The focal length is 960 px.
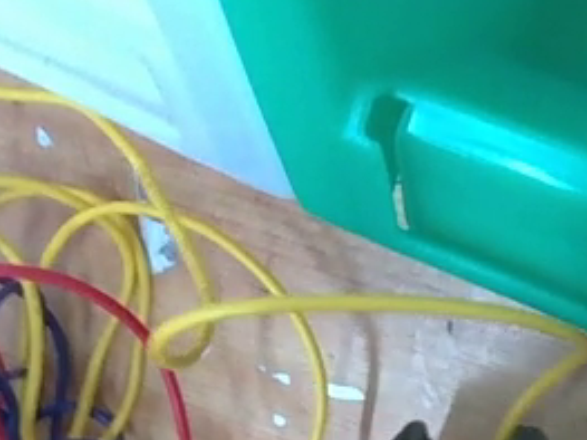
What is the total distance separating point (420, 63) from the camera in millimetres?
104

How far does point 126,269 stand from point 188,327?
1.7 cm

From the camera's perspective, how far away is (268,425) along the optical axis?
0.556 ft

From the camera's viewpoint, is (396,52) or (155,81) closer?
(396,52)

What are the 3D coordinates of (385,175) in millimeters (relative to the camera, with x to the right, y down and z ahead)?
(10, -5, 104)

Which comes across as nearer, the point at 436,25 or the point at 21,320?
the point at 436,25

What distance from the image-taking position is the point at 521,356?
0.146 m

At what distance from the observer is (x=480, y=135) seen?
0.097m

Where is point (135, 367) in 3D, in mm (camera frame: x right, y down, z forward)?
(-27, 27, 181)

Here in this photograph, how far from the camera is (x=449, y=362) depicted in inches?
5.97

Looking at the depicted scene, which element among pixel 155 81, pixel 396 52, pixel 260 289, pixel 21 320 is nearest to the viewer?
pixel 396 52

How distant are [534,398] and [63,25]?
0.083m

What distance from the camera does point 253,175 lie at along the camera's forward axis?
125 mm

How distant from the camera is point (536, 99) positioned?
0.337 feet

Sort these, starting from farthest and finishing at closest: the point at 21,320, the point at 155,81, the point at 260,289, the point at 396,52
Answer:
the point at 21,320
the point at 260,289
the point at 155,81
the point at 396,52

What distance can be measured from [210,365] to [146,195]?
0.031 meters

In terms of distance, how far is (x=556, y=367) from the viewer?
142 mm

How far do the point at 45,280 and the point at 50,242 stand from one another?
0.012 m

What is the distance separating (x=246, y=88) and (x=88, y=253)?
8.4 centimetres

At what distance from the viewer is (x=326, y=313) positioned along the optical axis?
16.2 centimetres

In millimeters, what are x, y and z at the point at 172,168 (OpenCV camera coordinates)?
(-19, -8, 174)
